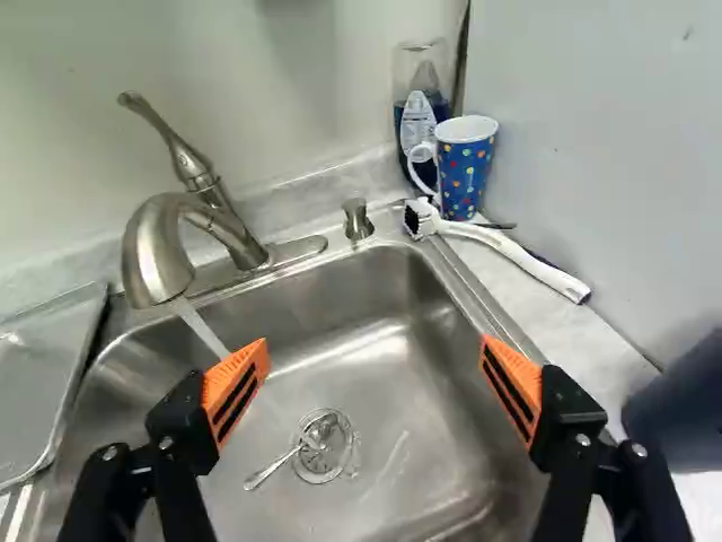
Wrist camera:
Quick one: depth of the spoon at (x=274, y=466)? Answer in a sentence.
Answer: The camera is separated from the spoon at (x=274, y=466) by 45.1 cm.
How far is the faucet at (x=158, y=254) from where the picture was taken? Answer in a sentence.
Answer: The faucet at (x=158, y=254) appears at a camera distance of 20.4 cm.
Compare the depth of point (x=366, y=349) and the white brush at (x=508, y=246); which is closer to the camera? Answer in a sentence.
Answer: The nearer to the camera, of point (x=366, y=349) and the white brush at (x=508, y=246), is the white brush at (x=508, y=246).
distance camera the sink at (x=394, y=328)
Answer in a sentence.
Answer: Relative to the camera, the sink at (x=394, y=328) sits at a depth of 55.4 cm.
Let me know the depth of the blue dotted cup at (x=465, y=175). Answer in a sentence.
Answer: The distance from the camera to the blue dotted cup at (x=465, y=175) is 39.4 cm.
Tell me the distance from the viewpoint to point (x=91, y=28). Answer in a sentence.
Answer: In camera coordinates, point (x=91, y=28) has a depth of 29.2 cm.
